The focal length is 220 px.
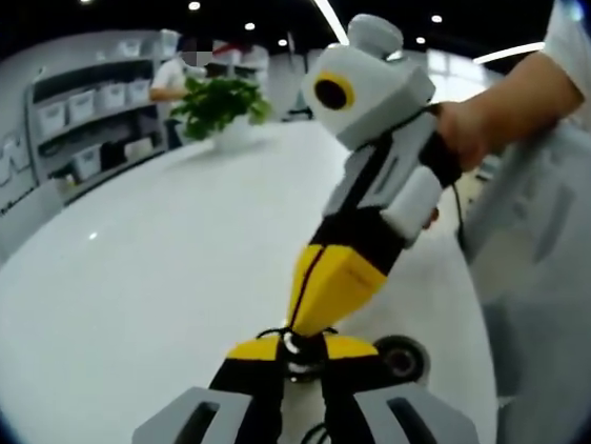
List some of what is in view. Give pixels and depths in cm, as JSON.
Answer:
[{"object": "small metal wheel", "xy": [307, 360], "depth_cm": 10.9}]

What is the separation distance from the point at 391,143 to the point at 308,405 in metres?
0.165

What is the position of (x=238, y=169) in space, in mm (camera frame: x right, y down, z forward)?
(-140, -128, 527)

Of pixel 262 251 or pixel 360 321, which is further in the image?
pixel 262 251

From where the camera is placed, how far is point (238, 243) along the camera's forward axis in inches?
9.71

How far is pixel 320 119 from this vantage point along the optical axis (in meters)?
0.149

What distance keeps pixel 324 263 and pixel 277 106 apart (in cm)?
526.2

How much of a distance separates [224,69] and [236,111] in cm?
304.9

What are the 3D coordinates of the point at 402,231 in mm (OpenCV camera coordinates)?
(46, 4, 89)

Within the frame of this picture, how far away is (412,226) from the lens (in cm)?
8.7

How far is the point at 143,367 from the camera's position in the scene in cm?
11.1

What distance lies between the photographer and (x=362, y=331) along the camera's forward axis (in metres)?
0.138

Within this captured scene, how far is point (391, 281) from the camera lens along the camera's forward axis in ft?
0.582

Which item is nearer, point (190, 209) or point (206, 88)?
point (190, 209)

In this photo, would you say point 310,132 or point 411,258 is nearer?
point 411,258

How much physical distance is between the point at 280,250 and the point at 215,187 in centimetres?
26.2

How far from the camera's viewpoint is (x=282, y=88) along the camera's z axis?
14.473 feet

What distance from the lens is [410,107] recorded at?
10.1cm
